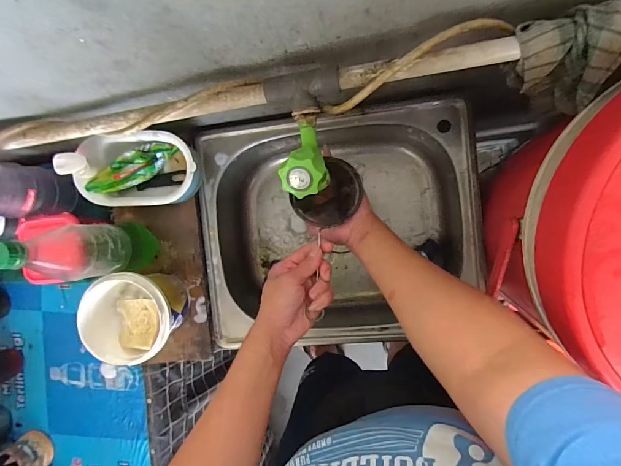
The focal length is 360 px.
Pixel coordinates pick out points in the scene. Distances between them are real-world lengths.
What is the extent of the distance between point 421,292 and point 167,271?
468 millimetres

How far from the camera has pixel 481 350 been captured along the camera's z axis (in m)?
0.323

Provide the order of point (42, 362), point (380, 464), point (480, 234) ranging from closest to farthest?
1. point (380, 464)
2. point (480, 234)
3. point (42, 362)

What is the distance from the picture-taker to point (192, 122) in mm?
632

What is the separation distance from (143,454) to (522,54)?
0.872m

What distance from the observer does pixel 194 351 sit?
0.651m

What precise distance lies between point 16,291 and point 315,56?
29.58 inches

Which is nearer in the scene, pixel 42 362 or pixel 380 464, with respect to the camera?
pixel 380 464

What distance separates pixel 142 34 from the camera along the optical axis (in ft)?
1.171

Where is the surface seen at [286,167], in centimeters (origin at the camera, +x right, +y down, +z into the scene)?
(-2.5, -6.7, 36.5)

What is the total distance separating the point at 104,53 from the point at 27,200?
12.03 inches

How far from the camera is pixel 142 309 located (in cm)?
54.4

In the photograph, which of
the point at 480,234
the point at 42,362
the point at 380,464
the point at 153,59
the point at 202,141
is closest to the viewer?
the point at 380,464

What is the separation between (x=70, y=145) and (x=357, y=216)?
1.576 feet

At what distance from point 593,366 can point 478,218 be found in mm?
282

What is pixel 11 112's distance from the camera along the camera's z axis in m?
0.475

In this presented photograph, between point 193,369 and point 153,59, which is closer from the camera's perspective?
point 153,59

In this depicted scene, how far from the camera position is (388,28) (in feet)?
1.276

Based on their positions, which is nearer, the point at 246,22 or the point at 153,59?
the point at 246,22

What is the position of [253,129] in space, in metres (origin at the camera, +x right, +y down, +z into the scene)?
(-0.100, -0.184, 0.634)

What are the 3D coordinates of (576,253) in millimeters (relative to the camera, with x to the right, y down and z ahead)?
(239, 18, 322)

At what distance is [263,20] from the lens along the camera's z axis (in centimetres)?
35.3

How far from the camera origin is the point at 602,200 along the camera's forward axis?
0.310 meters
